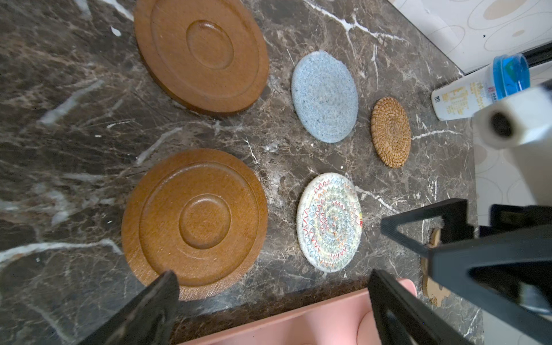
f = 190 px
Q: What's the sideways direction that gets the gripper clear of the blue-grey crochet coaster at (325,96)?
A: Left.
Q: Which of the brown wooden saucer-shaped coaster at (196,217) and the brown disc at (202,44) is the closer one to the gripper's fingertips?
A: The brown wooden saucer-shaped coaster.
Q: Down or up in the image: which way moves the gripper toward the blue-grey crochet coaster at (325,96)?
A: Up.
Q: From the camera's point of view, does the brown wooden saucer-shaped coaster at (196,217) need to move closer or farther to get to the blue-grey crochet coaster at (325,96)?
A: Farther.
